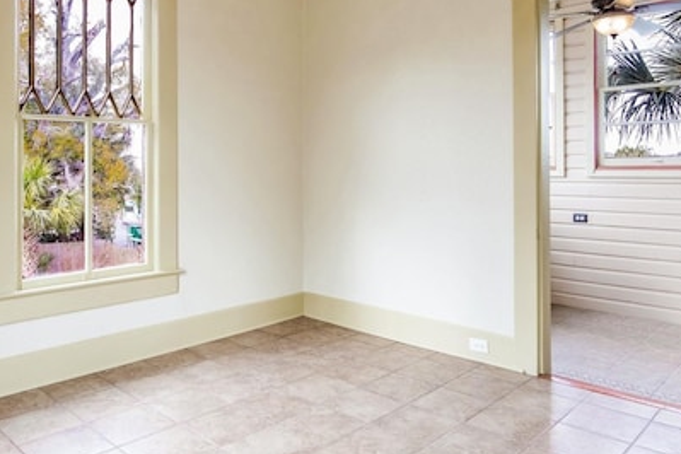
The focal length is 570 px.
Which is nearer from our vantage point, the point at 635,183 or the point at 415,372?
the point at 415,372

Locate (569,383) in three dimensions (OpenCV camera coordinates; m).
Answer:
(1.39, 0.94, 3.69)

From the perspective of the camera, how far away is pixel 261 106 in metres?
4.61

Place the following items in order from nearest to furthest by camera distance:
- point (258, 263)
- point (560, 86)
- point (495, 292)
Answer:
point (495, 292), point (258, 263), point (560, 86)

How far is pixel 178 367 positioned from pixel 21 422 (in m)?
1.05

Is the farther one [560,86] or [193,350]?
[560,86]

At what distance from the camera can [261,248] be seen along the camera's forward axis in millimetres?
4733

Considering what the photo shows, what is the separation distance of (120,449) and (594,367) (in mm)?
3030

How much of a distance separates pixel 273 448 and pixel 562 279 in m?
4.00

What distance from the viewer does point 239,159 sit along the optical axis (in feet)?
14.7

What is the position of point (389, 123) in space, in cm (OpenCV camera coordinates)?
(37, -80, 437)

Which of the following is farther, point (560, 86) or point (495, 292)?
point (560, 86)

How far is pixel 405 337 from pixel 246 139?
6.47 ft

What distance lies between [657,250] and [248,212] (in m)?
3.60

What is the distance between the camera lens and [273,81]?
4.69m

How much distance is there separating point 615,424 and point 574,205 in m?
2.99

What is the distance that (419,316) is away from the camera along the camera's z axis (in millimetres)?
4329

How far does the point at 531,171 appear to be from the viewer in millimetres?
3664

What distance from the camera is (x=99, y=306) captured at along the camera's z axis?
367 centimetres

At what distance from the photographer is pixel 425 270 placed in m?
4.27

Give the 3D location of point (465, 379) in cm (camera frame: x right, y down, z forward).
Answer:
(77, 94, 371)

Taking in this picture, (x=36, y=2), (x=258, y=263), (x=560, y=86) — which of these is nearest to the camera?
(x=36, y=2)

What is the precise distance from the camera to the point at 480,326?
401 cm
